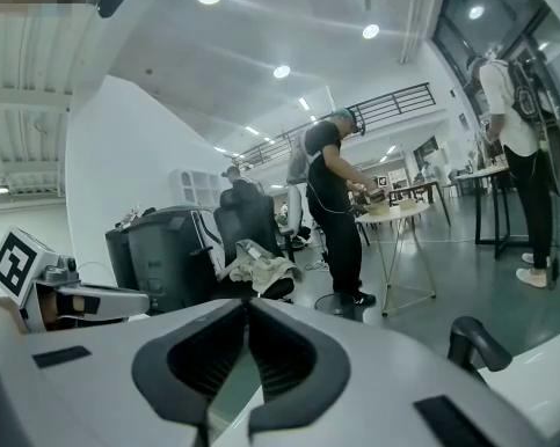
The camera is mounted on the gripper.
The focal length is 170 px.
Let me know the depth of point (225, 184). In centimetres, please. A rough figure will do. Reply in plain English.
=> From the lens, point (225, 184) is about 359 cm away.
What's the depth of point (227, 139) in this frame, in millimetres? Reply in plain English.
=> Seen from the camera, point (227, 139) lies at a depth of 6706 mm.
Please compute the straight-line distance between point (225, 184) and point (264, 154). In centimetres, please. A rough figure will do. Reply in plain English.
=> The straight-line distance between point (225, 184) and point (264, 154) is 370 cm.
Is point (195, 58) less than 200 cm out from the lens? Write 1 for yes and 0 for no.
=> 0
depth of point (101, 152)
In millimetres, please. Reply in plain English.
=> From the viewpoint of this photo, point (101, 152) is 1439 mm away.
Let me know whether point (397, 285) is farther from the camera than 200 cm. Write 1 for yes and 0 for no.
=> 0
